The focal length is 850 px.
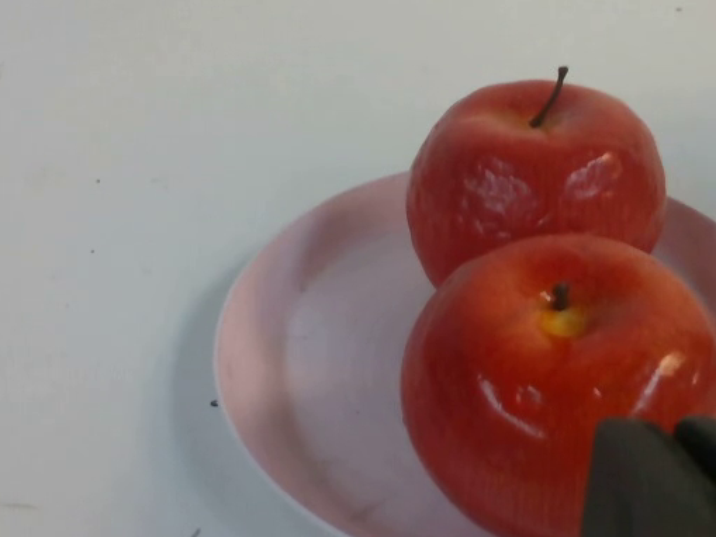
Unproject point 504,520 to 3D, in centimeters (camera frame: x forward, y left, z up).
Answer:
(20.1, -3.5, -6.0)

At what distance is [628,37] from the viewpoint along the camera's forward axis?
1.506 feet

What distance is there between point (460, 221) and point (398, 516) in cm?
8.8

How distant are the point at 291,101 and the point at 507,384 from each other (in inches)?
10.76

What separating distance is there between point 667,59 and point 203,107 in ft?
0.771

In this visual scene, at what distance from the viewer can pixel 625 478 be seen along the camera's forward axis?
91 millimetres

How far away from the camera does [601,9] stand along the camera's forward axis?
48.7cm

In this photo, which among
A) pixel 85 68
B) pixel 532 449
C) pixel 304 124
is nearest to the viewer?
pixel 532 449

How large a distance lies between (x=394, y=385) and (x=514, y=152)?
87mm

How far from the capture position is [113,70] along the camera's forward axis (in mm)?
476

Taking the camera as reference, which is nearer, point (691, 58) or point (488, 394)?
point (488, 394)

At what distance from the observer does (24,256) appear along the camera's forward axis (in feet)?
1.163

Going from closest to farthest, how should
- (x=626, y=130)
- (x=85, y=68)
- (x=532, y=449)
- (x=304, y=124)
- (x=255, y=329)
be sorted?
(x=532, y=449)
(x=626, y=130)
(x=255, y=329)
(x=304, y=124)
(x=85, y=68)

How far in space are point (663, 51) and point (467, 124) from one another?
0.761ft

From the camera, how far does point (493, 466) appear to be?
0.195m

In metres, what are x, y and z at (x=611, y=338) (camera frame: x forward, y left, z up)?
(0.197, -0.058, -0.016)

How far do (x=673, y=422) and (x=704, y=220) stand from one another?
138mm

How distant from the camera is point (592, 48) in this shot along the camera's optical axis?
45.4 cm

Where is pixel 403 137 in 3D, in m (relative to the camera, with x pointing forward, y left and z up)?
(0.404, -0.021, 0.062)

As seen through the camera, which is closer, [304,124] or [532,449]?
[532,449]

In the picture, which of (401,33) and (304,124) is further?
(401,33)

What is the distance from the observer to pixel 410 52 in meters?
0.467

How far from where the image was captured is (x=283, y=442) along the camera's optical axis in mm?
265
